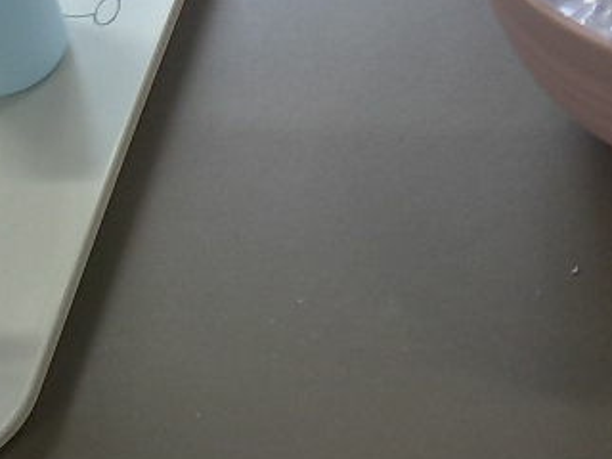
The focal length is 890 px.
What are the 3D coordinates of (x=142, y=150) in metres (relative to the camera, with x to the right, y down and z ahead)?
(-0.065, -0.031, 0.354)

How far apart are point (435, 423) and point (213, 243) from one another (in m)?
0.105

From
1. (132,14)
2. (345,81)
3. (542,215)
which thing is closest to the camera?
(542,215)

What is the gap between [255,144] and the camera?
34.6cm

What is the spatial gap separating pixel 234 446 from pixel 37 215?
126 mm

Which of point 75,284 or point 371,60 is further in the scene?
point 371,60

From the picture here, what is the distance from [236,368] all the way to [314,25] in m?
0.159

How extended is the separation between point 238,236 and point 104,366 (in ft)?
0.217

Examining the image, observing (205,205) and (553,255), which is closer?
(553,255)

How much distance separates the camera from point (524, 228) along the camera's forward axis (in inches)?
12.01

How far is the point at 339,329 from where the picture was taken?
29.4 centimetres

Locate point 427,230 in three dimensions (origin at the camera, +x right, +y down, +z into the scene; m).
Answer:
(0.042, 0.000, 0.311)

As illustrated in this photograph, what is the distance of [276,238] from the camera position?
319mm

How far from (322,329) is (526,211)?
3.24 inches

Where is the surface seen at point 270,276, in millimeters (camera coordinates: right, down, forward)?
(-12, 16, 310)

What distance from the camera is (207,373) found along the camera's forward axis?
0.292 m

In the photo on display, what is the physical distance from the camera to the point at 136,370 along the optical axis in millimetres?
297

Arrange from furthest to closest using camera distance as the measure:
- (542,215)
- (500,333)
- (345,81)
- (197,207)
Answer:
(345,81), (197,207), (542,215), (500,333)

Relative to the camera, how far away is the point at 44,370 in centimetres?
30.0

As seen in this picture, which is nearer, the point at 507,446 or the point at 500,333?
the point at 507,446

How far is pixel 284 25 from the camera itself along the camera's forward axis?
0.381 metres

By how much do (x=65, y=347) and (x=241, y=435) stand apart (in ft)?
0.241

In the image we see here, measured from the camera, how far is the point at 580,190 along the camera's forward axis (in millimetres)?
310
